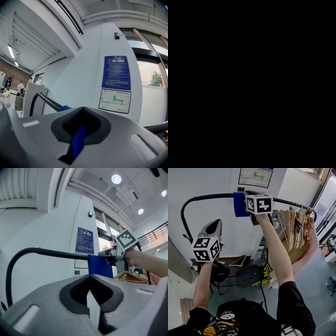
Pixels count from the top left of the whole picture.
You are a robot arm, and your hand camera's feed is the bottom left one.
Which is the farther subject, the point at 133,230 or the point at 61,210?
the point at 133,230

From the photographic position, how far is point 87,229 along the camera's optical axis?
94.0 centimetres

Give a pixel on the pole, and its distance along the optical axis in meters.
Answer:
[48, 253], 0.182 meters

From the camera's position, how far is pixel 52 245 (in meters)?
0.607

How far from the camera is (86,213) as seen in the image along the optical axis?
1.127 metres

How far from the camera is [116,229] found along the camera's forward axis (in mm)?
2616

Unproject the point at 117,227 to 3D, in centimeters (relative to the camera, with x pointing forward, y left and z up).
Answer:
(280.8, -216.1, 158.3)

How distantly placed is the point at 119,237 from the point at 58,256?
247 mm

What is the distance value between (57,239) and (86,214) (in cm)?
95.3

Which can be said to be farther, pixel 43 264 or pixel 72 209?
pixel 72 209

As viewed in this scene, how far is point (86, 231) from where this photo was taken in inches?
35.56

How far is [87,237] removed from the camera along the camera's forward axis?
2.838ft

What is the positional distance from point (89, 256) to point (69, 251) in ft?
1.559

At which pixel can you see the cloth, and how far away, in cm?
(100, 265), 25.4 cm

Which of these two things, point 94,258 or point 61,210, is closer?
point 94,258

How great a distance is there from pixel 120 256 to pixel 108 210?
145.40 inches

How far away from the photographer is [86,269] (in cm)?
66.7

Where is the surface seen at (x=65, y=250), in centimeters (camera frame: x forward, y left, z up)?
(65.9, 23.3, 1.9)

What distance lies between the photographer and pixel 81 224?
2.987 feet
